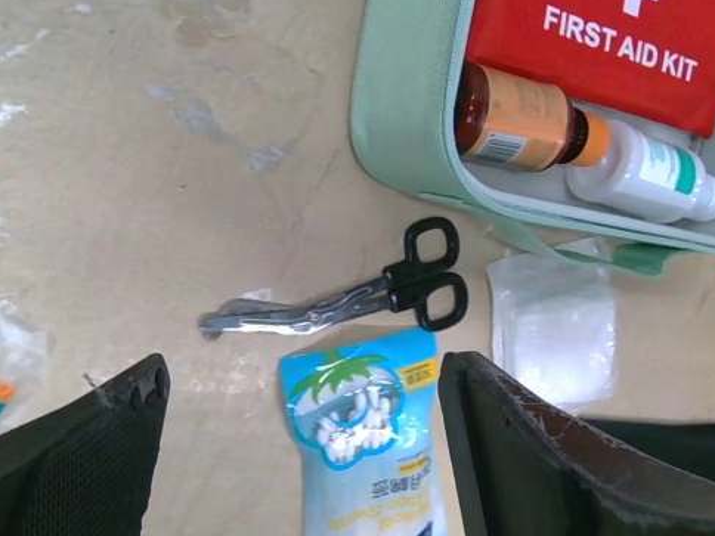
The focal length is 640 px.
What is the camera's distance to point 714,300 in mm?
465

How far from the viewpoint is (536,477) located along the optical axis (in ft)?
0.30

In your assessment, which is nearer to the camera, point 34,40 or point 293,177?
point 34,40

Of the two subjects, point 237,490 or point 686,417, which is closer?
point 237,490

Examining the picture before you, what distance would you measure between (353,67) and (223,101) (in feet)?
0.22

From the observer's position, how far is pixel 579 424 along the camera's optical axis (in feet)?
0.34

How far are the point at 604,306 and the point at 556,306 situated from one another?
3.8 cm

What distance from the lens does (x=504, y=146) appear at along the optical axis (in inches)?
11.63

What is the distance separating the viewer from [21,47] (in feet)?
0.80

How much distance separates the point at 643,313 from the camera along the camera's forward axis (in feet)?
1.42

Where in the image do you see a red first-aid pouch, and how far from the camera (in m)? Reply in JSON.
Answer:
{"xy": [616, 0], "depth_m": 0.336}

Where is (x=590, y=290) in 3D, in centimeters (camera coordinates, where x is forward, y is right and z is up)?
(39.4, 14.4, -1.4)

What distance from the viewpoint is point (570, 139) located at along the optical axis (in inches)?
12.18

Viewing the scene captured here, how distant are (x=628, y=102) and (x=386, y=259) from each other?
0.534 ft

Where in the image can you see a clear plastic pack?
[553,334]

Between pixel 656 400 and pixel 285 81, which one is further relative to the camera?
pixel 656 400

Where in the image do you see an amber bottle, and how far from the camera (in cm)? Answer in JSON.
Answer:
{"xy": [522, 120], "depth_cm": 29.0}

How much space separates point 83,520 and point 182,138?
0.21 meters

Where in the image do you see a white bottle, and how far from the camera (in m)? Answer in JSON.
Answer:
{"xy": [646, 174], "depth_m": 0.332}

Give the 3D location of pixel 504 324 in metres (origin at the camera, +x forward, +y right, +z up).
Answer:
(0.374, 0.086, -0.033)

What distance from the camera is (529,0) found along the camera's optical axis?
1.029 feet
